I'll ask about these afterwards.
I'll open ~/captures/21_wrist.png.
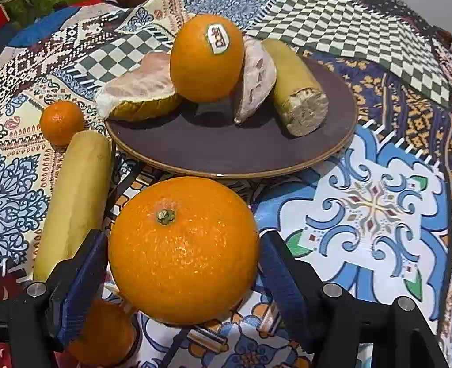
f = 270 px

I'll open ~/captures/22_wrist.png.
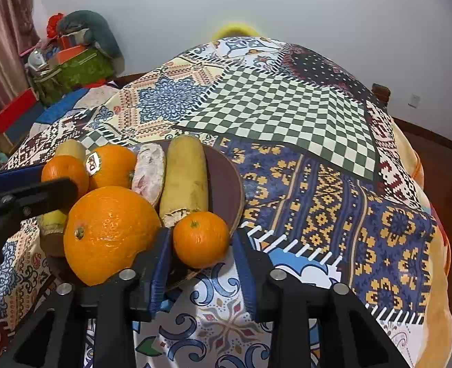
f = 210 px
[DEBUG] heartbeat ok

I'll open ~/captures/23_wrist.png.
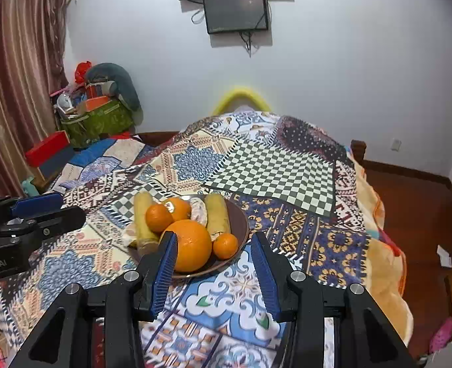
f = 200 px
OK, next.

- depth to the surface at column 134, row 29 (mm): 1154
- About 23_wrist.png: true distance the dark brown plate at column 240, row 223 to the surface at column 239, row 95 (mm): 1232
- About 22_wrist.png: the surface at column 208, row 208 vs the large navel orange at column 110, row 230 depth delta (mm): 70
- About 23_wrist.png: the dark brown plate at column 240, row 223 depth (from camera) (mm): 313
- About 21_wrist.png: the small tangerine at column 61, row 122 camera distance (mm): 174
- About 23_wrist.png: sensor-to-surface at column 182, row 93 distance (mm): 1447
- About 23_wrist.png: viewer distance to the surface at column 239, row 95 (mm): 1338
